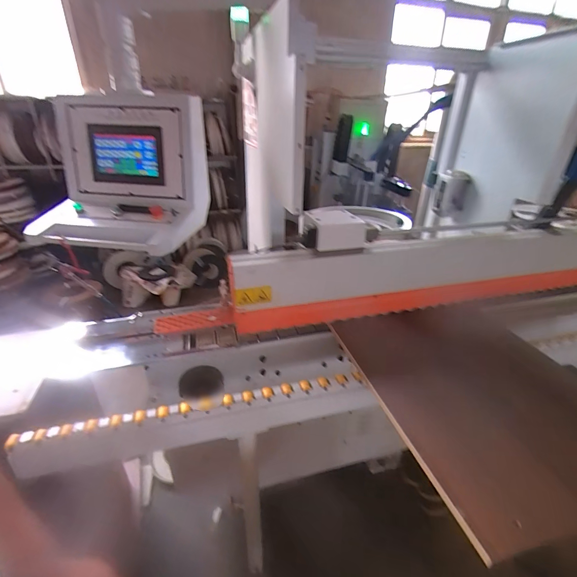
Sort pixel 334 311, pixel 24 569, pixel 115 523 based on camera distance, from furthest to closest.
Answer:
pixel 115 523 > pixel 334 311 > pixel 24 569

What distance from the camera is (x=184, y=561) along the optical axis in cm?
123.9

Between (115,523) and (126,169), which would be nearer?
(126,169)

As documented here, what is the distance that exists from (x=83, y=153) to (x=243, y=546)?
1.604m

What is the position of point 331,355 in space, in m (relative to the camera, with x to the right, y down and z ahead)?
(0.147, 0.226, 1.087)

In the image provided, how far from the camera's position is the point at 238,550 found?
1.267m

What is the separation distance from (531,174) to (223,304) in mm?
1368

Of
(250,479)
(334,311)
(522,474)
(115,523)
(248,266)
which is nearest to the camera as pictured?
(522,474)

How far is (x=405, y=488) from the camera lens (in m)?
1.393

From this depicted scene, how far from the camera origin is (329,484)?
58.83 inches

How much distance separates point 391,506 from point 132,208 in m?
1.572

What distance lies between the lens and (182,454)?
1.147 meters

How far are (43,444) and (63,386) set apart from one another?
0.130 m

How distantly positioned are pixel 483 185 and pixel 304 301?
3.588ft

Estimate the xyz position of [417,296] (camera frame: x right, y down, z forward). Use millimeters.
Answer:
(437, 27, 1085)

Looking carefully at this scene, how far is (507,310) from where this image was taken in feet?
4.654

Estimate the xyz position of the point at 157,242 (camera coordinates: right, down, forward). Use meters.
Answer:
(-0.421, -0.149, 1.030)

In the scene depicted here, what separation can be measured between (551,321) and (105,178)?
5.989 feet

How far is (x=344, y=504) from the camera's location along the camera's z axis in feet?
4.624

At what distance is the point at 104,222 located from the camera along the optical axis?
3.577 feet

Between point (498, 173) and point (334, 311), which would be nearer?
point (334, 311)

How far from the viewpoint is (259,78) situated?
0.988 meters
